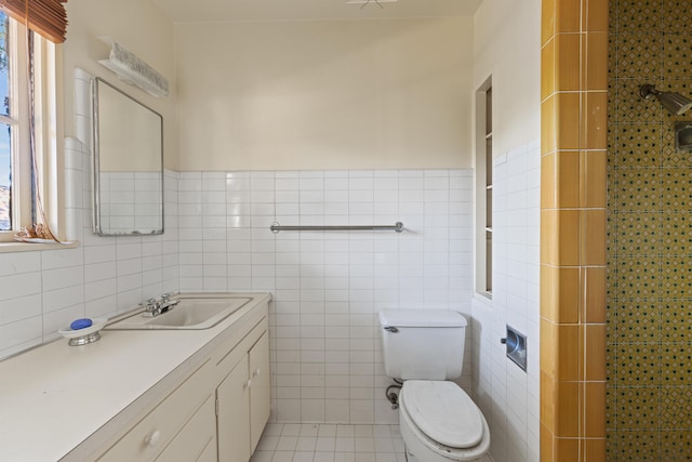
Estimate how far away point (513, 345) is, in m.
1.50
